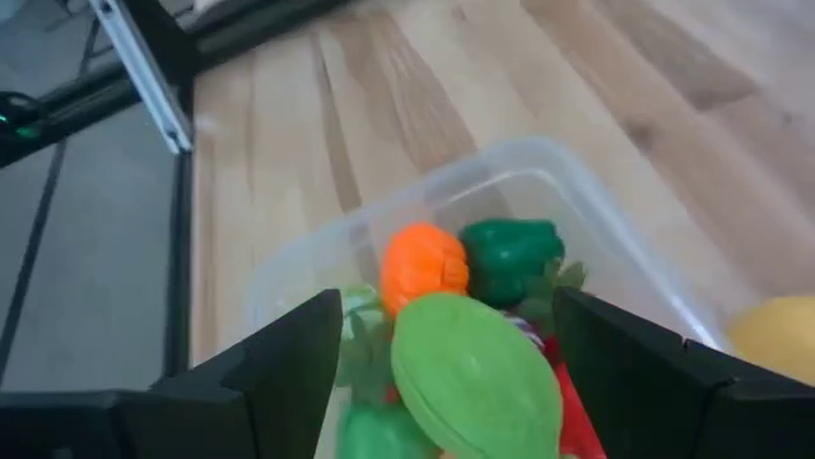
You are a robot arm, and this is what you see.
(1) Should the gripper go up or down in the onboard camera view so it's aimed squarely at the light green fruit seen at 478,370?
Solution: down
(2) how far from the dark green pepper seen at 512,255 are the gripper tips right now
[centimeters]
Solution: 9.3 cm
(3) distance camera the light green fruit seen at 478,370
[centimeters]
Solution: 13.3 cm
(4) Is the light green fruit seen at 478,370 on the left or right of the gripper as seen in the photo?
Solution: right
